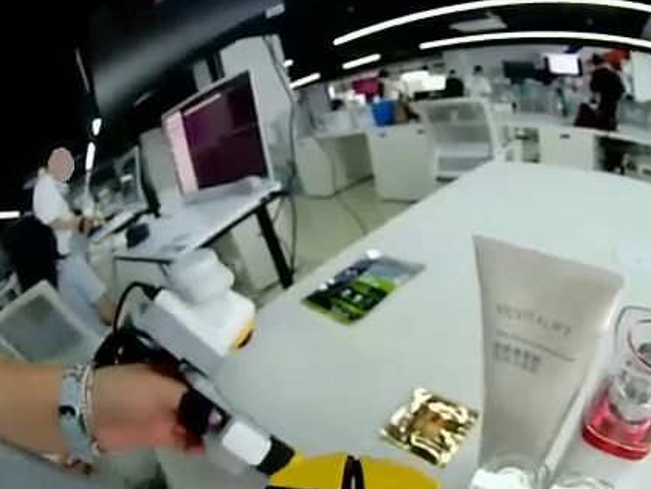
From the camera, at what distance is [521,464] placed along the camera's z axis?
86 mm

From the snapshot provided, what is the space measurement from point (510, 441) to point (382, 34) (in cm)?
553.6

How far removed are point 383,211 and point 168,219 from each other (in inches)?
97.83

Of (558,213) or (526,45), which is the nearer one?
(558,213)

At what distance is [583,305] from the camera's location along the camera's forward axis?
0.086m

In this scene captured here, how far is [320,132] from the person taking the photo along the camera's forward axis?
351.1cm

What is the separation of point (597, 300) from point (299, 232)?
301.1 cm

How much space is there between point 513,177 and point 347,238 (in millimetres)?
1886

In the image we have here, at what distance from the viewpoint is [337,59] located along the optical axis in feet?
15.145

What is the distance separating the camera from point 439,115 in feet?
6.075

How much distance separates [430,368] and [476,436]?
92 mm

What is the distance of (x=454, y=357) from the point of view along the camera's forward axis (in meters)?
0.297

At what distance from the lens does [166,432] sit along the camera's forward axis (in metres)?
0.191

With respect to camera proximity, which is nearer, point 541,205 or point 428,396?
point 428,396

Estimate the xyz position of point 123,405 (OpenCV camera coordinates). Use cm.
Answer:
(-13.6, 9.6, 16.5)

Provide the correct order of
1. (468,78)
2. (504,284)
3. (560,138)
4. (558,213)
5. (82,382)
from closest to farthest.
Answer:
(504,284), (82,382), (558,213), (560,138), (468,78)

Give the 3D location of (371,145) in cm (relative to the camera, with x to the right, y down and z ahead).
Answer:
(41.0, -94.5, 298.0)

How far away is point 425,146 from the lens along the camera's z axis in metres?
2.582

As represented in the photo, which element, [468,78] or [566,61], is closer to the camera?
[566,61]

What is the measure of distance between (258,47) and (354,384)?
459.9cm

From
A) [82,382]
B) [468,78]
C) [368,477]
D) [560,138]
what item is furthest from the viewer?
[468,78]

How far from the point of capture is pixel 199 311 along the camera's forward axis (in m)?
0.206

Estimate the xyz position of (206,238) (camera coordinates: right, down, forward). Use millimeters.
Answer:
(-190, -15, 505)
